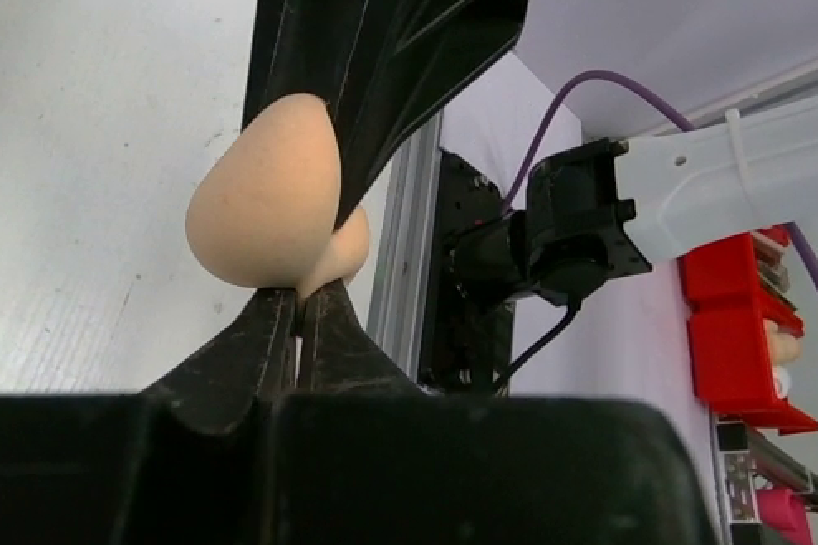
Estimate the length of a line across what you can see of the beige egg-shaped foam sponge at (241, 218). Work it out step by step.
Physical size ≈ 3.0 cm
Edges: (188, 238), (340, 181)
Size in pixels = √((340 - 188)² + (238 - 181)²) = 162 px
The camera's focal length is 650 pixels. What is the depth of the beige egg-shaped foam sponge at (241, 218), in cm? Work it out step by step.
Distance = focal length × physical size / size in pixels = 650 × 3.0 / 162 = 12.0 cm
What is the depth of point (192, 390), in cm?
8.1
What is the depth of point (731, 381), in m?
0.725
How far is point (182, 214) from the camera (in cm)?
35.9
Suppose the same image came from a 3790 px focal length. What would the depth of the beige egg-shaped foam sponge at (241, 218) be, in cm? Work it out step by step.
Distance = focal length × physical size / size in pixels = 3790 × 3.0 / 162 = 70.2 cm
